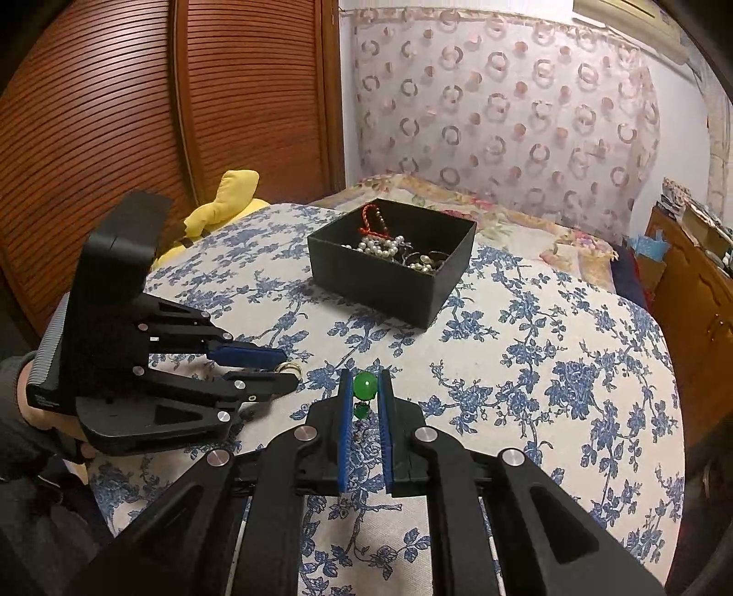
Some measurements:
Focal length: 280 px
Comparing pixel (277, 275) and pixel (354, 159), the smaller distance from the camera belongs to pixel (277, 275).
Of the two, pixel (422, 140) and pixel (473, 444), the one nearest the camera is pixel (473, 444).
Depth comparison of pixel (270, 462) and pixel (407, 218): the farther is pixel (407, 218).
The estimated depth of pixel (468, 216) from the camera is 1.131 m.
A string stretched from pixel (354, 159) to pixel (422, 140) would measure 0.634 m.
